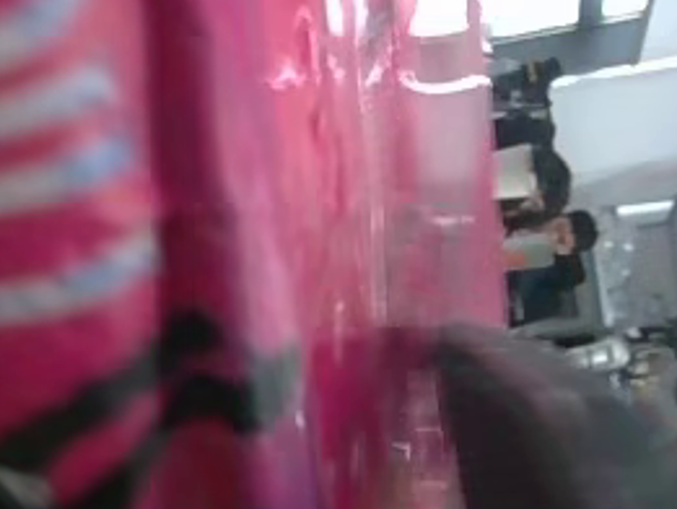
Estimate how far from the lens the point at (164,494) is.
62 mm

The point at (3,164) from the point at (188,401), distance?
18 mm

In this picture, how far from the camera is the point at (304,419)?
65 mm

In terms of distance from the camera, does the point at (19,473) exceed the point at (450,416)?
no

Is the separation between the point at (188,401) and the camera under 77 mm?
yes

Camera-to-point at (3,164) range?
54 mm

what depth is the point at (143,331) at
58 mm

